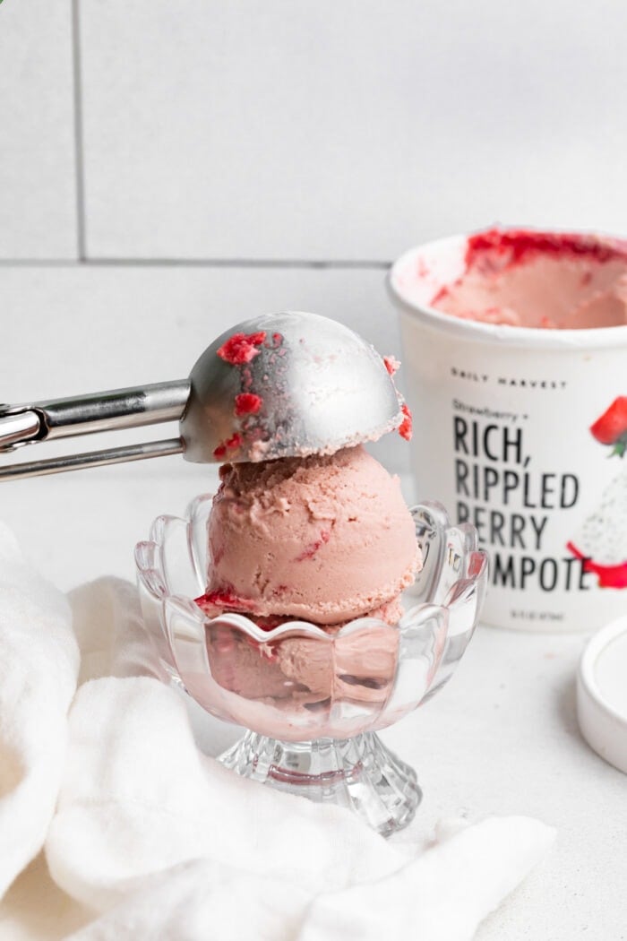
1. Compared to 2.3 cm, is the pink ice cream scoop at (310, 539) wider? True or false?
True.
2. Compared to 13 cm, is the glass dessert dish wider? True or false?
False.
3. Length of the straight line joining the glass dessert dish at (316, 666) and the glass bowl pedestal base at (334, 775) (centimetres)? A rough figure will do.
5
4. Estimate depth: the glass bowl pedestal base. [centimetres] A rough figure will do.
53
